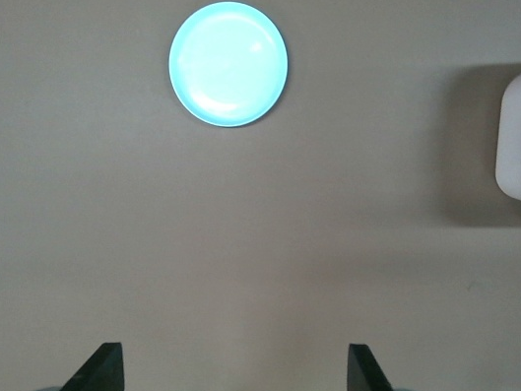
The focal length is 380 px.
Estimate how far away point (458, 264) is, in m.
0.648
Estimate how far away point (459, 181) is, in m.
0.623
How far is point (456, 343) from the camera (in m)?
0.675
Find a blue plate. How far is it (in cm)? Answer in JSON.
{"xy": [228, 64], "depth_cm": 60.5}
